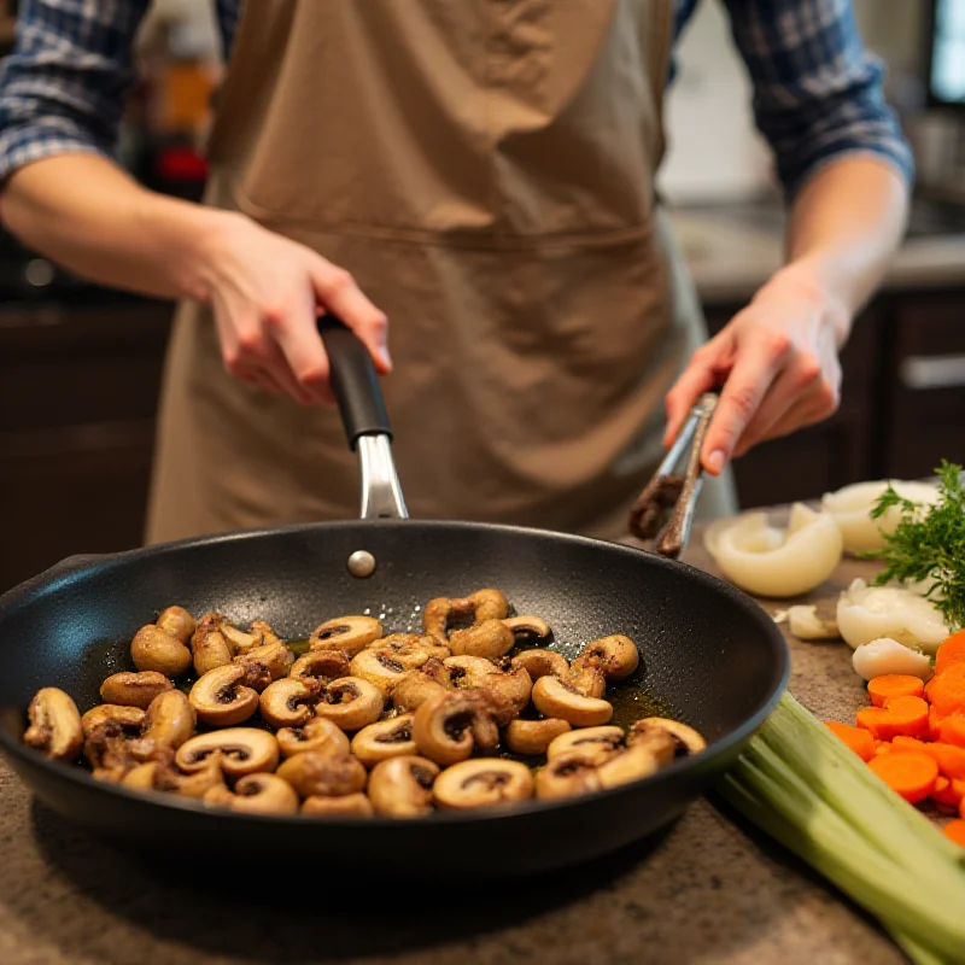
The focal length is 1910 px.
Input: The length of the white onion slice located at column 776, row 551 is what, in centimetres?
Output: 6.9 centimetres
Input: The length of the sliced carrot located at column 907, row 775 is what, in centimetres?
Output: 2.8 centimetres
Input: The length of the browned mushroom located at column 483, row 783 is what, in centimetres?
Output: 3.9 centimetres
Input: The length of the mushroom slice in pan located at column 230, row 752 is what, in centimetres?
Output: 4.2 centimetres
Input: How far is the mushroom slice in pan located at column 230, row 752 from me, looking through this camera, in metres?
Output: 0.779 metres
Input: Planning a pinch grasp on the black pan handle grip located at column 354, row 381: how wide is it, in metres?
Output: 0.023 metres
